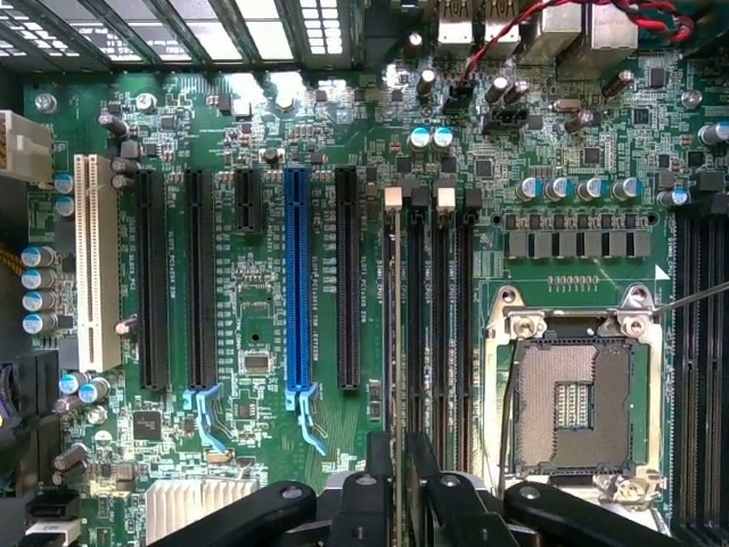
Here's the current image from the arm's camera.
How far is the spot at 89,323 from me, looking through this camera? About 17.5 centimetres.
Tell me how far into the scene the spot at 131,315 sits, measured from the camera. 18.9 centimetres.
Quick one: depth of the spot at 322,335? It's about 19.0 centimetres away.
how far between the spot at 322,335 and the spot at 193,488 I'd say 8.4 centimetres.
